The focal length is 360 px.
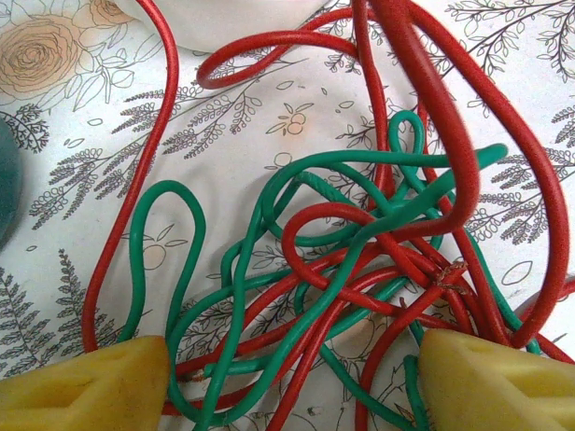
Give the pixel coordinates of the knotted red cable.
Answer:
[158,133]

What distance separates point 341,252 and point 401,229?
2.3cm

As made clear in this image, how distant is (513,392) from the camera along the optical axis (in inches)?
2.40

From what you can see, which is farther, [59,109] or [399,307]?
[59,109]

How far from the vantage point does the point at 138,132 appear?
12.9cm

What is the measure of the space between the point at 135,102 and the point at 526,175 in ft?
0.449

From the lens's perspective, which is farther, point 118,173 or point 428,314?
point 118,173

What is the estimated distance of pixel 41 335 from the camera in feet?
0.348

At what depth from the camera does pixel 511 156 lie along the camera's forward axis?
0.384ft

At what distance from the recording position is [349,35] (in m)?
0.139

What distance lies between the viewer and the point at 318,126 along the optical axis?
0.126 metres

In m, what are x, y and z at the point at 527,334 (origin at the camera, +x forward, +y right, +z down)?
(0.081, 0.054, 0.027)

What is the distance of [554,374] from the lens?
6.8cm

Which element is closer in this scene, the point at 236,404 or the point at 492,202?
the point at 236,404

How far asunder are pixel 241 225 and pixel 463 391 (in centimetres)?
7.3

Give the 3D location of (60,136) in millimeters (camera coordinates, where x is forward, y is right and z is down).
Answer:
(131, -82, -29)

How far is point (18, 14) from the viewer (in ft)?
0.505

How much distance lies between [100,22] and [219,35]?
5.4 centimetres
